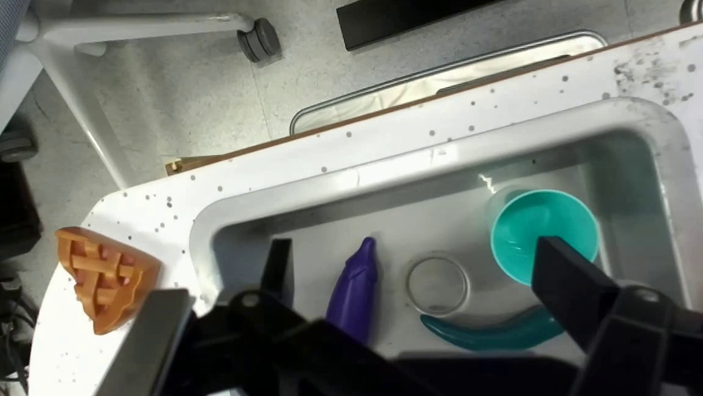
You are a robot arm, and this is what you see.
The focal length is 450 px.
Using depth, how far is pixel (x=314, y=273) from pixel (x=74, y=125)? -> 88.2 cm
Does pixel (x=314, y=273) sit beyond the 50 cm mark from the camera? -> No
Along the viewing direction, how far away is pixel (x=390, y=202)? -> 28.7 cm
